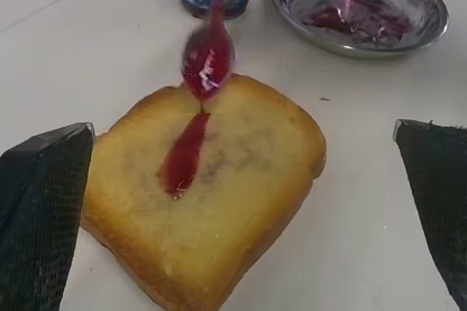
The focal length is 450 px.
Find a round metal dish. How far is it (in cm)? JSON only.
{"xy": [358, 8], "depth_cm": 36.2}
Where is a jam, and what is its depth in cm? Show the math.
Location: (179, 168)
Edges: (173, 146), (198, 158)
Size in pixels = sqrt((198 - 173)^2 + (158 - 146)^2) = 28 px
True size ≈ 1.5 cm
Depth = focal length * true size / size in pixels = 450 * 1.5 / 28 = 24.1 cm
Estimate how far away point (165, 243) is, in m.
0.195
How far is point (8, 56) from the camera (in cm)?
30.9
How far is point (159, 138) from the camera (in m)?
0.239
